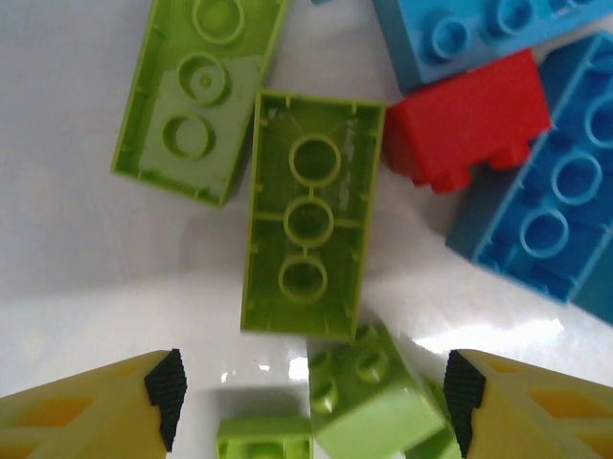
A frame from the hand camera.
Query: Where along the depth axis is the table near (x=87, y=287), counting from the camera?
Options: 6.1 centimetres | 48.6 centimetres | 24.3 centimetres | 12.2 centimetres
Result: 12.2 centimetres
Query: Measure the straight-line distance from the upturned lime brick near (x=307, y=215) to point (x=528, y=360).
Options: 23.5 centimetres | 9.8 centimetres | 15.1 centimetres
Result: 9.8 centimetres
Query: Checking: how far is the table near (x=87, y=287) from the red brick near (x=469, y=120)?
Options: 18.6 centimetres | 12.3 centimetres
Result: 12.3 centimetres
Query: Is point (x=346, y=413) more than 5 centimetres from where the picture was taken?
Options: No | Yes
Result: Yes
Query: For the upturned lime brick near (x=307, y=215) and point (x=592, y=412), which is farther from the camera?
Options: point (x=592, y=412) | the upturned lime brick near (x=307, y=215)
Result: the upturned lime brick near (x=307, y=215)
Query: Is it the case that point (x=44, y=352) is closer to the camera than the red brick near (x=469, y=120)?
Options: Yes | No
Result: No
Query: Hey, which is nearer the camera, point (x=528, y=360) or point (x=557, y=46)?
Options: point (x=557, y=46) | point (x=528, y=360)
Result: point (x=557, y=46)
